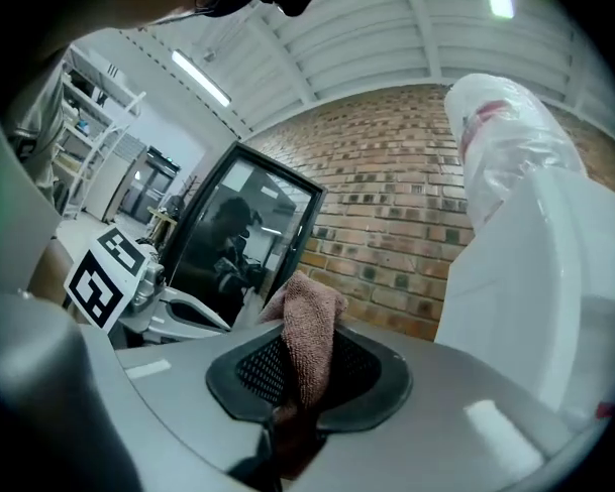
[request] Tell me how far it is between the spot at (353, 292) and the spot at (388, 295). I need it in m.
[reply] 0.11 m.
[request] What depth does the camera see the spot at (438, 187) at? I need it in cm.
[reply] 45 cm.
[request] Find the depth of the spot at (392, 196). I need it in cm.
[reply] 54 cm.
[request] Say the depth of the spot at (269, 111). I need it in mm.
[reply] 1984 mm.
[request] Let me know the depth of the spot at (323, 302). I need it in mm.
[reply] 91 mm.
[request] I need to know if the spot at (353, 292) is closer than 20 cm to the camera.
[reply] No.
